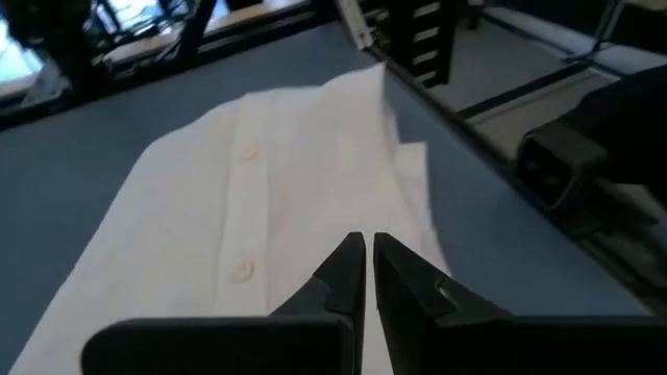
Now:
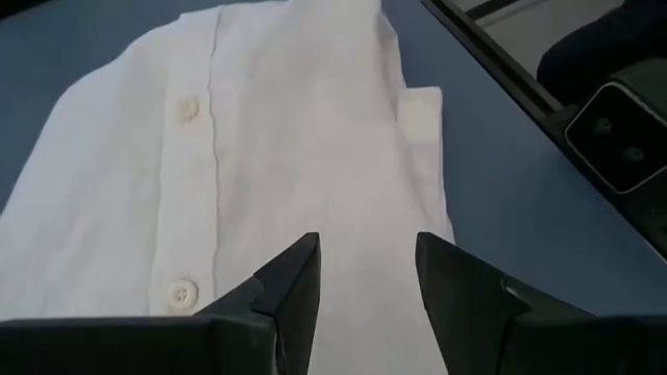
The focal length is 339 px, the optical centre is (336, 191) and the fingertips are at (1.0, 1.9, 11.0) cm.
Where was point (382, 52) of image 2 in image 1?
[385, 121]
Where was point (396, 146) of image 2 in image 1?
[394, 180]
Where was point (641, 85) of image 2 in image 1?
[545, 136]
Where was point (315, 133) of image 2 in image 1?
[338, 170]
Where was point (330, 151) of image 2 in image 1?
[348, 181]
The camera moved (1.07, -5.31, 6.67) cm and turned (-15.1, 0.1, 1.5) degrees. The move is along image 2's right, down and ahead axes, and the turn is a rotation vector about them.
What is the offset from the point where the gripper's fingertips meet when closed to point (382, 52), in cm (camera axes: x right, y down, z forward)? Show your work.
In image 1: (385, 121)
Lens distortion: small
Corrected for the turn = (385, 121) rotated by (15.1, -0.1, -1.5) degrees = (386, 19)
Disparity in y = 19 - 52 = -33 px
Pixels from centre = 19 - 191 = -172 px
Depth = (focal length × move down - pixels from centre × move ahead) / disparity = (339 × (-5.31) - (-172) × 6.67) / (-33) = (-1800.09 - (-1147.24)) / (-33) = -652.85 / (-33) = 19.8 cm
Right of the camera = (x - centre x) × depth / focal length = (382 - 336) × 19.8 / 339 = 2.7 cm
Down from the camera = (y - centre y) × depth / focal length = (52 - 191) × 19.8 / 339 = -8.1 cm
From the fingertips = (right, down, depth) - fingertips = (2.7, -8.1, 19.8) - (1.0, 1.9, 11.0) = (1.7, -10.0, 8.8) cm
Is that point where the fingertips would close? no
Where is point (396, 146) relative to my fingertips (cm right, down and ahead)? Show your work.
In image 1: (394, 180)
Lens distortion: small
Corrected for the turn = (394, 180) rotated by (15.1, -0.1, -1.5) degrees = (394, 86)
Disparity in y = 86 - 146 = -60 px
Pixels from centre = 86 - 191 = -105 px
Depth = (focal length × move down - pixels from centre × move ahead) / disparity = (339 × (-5.31) - (-105) × 6.67) / (-60) = (-1800.09 - (-700.35)) / (-60) = -1099.74 / (-60) = 18.3 cm
Right of the camera = (x - centre x) × depth / focal length = (396 - 336) × 18.3 / 339 = 3.2 cm
Down from the camera = (y - centre y) × depth / focal length = (146 - 191) × 18.3 / 339 = -2.4 cm
From the fingertips = (right, down, depth) - fingertips = (3.2, -2.4, 18.3) - (1.0, 1.9, 11.0) = (2.2, -4.3, 7.3) cm
Is that point where the fingertips would close? no
